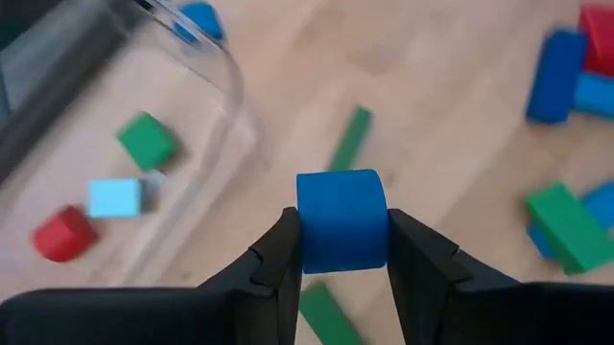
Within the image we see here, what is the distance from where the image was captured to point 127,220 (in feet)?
0.849

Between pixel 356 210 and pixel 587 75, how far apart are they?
25.3cm

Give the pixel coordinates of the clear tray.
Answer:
(205,59)

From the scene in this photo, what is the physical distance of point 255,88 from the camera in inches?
10.25

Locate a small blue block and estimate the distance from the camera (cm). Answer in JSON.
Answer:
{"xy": [342, 219], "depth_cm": 9.9}

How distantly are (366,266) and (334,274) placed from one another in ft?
0.498

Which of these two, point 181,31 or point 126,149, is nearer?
point 126,149

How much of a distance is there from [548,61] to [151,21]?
32.8cm

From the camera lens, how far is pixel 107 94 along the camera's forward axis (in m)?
0.267

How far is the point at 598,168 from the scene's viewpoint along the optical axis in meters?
0.242

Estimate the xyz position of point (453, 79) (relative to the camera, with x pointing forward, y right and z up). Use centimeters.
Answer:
(25.2, 11.7, 7.9)

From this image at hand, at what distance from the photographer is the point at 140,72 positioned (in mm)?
266

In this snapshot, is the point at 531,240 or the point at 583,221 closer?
the point at 583,221

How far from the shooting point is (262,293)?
2.23 inches

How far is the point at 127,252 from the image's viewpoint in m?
0.257

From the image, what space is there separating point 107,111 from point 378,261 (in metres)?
0.269

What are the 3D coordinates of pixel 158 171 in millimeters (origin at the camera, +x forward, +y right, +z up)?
(260, -127, 4)

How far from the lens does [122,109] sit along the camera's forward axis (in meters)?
0.265

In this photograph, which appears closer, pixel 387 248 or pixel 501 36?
pixel 387 248
